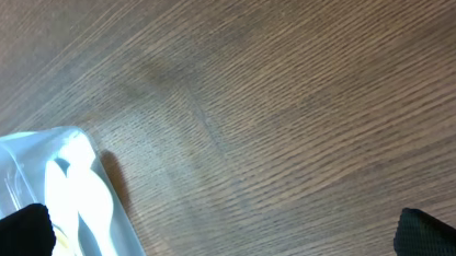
Determine the axial distance between the fingertips and the white spoon at column 89, row 188. Give it in inches. Answer: 5.5in
On which side, left or right, of the fingers is the white spoon at column 89, row 188? Answer: left
